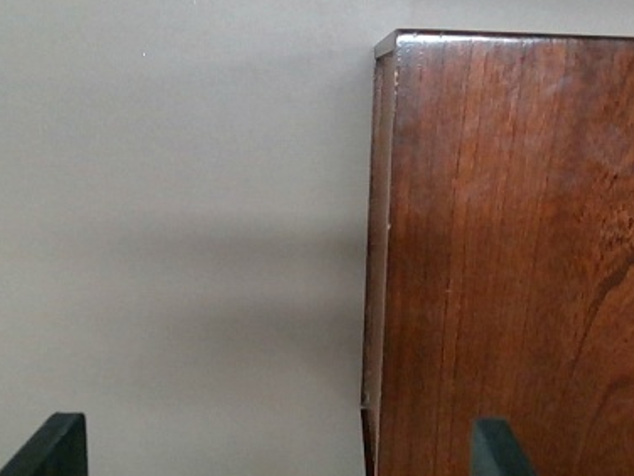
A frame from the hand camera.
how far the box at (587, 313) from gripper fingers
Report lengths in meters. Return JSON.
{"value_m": 0.282}
